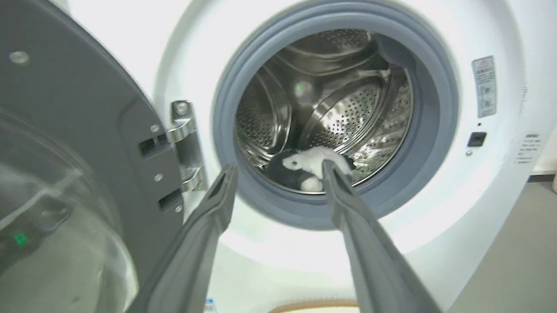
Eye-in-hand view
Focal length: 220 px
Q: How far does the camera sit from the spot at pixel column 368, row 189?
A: 409 mm
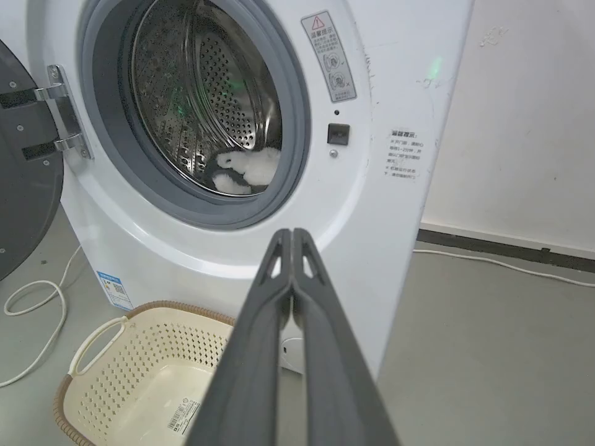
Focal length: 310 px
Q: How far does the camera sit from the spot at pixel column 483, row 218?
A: 840 mm
